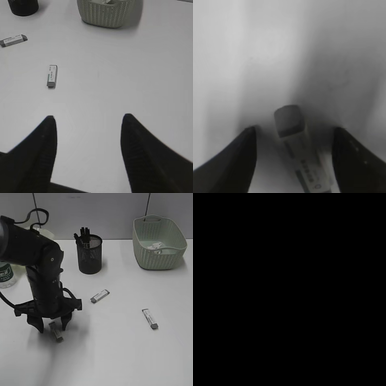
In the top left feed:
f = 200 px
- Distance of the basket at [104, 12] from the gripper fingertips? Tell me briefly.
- The basket at [104, 12] sits 41.2 centimetres from the gripper's fingertips.
